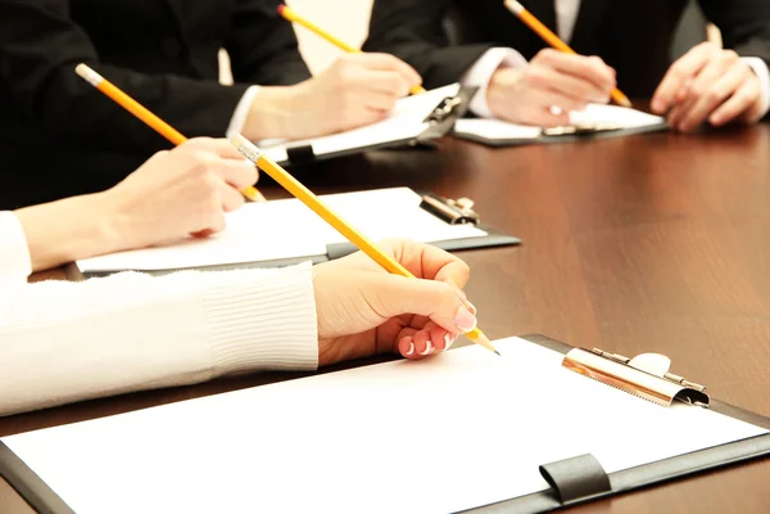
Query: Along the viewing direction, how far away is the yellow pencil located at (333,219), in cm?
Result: 88.8 cm
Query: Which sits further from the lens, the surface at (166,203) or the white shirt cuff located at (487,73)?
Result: The white shirt cuff located at (487,73)
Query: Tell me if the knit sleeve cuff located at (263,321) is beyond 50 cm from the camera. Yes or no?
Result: Yes
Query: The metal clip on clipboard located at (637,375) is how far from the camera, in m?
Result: 0.820 m
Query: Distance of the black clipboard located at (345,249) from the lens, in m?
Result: 1.035 m
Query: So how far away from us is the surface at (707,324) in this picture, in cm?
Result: 91.5 cm
